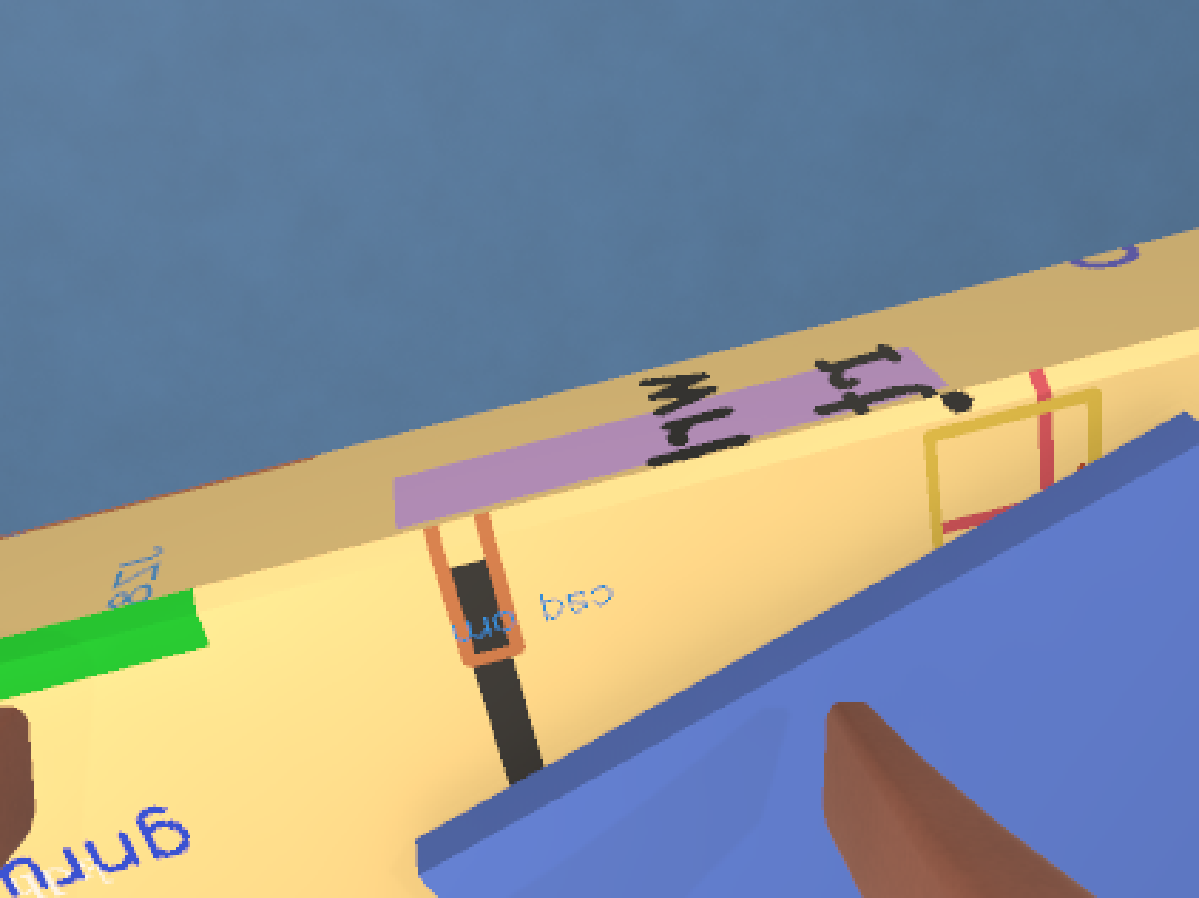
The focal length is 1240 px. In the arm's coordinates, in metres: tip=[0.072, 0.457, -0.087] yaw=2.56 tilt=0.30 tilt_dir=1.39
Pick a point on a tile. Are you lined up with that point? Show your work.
Tile: at (1024, 691)
Spot straight below the gripper: (423, 690)
Error right in the image ~ 0.070 m
Error up in the image ~ -0.002 m
Image right, in the arm's axes = (cos(yaw), sin(yaw)) = (cos(2.56), sin(2.56)) = (-0.836, 0.549)
Image up, in the arm's axes = (-sin(yaw), cos(yaw)) = (-0.549, -0.836)
Move = error right * image right + error up * image up = 0.070 * (-0.836, 0.549) + (-0.002) * (-0.549, -0.836) = (-0.057, 0.040) m
Target = tip + move = (0.072, 0.457) + (-0.057, 0.040) = (0.015, 0.497) m
Length of the move = sqrt((-0.057)**2 + 0.040**2) = 0.070 m
Lined up (within 0.02 m)? 0.070 >= 0.02, so no
